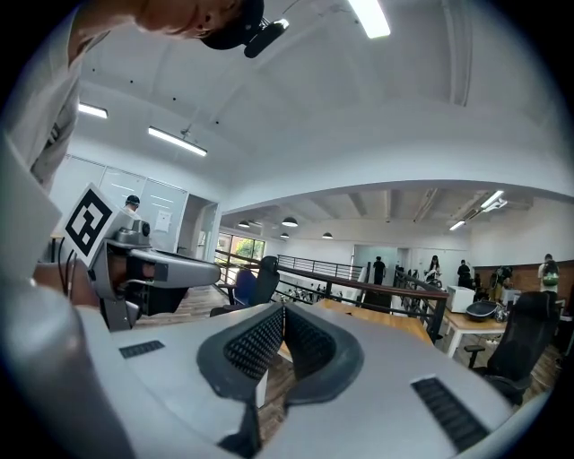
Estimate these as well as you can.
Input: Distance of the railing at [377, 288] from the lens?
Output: approximately 1.19 meters
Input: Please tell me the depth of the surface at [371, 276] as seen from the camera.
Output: approximately 6.15 meters
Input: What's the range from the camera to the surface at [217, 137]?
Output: approximately 2.62 meters
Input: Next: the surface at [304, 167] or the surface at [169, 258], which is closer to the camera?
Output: the surface at [169, 258]
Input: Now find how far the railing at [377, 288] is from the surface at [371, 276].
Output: approximately 6.26 meters
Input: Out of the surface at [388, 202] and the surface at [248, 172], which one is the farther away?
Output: the surface at [388, 202]
